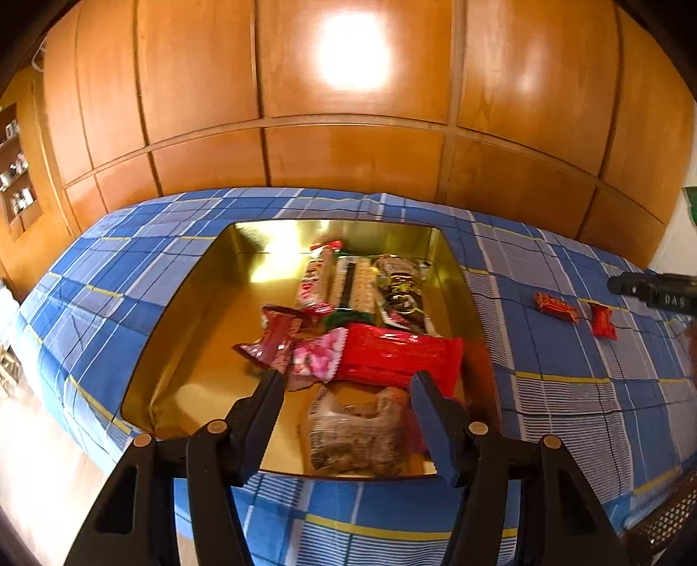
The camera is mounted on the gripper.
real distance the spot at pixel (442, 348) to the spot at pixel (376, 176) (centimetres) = 41.3
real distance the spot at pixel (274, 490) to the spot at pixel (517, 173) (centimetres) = 63.4
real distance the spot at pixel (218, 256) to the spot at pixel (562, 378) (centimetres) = 43.0
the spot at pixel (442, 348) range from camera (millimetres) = 226
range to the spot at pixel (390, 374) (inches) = 8.3
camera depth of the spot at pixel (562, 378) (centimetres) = 21.6
